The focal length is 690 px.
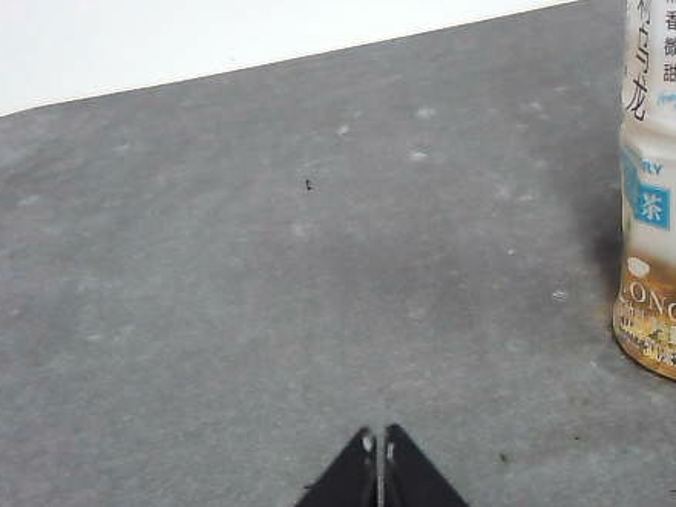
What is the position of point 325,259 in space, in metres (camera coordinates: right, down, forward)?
(-0.007, 0.003, 0.378)

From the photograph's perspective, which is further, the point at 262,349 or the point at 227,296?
the point at 227,296

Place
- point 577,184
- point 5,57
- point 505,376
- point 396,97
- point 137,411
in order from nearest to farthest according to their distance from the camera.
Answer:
1. point 505,376
2. point 137,411
3. point 577,184
4. point 396,97
5. point 5,57

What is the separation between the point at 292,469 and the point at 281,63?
496 millimetres

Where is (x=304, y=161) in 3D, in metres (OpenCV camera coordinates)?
(-0.023, -0.064, 0.487)

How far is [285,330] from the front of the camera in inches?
13.12

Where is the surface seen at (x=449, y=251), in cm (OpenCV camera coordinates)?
(5.8, -0.1, 36.0)

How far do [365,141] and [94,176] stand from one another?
0.20m

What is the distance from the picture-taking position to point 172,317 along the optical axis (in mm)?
360

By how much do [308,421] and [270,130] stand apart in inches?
12.32

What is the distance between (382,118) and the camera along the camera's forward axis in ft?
1.72

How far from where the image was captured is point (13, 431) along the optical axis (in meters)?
0.31

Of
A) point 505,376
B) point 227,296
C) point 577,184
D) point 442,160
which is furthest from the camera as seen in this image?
point 442,160

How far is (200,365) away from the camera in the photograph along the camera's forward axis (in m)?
0.33

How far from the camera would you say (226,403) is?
299 millimetres

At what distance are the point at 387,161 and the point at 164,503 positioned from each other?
0.27m

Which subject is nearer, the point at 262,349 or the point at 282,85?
the point at 262,349

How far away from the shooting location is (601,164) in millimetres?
404

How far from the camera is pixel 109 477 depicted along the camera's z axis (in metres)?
0.28

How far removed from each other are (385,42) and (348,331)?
1.394 ft

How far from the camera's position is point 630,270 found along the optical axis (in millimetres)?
242

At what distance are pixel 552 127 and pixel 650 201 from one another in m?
0.25

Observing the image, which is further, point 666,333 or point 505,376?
point 505,376
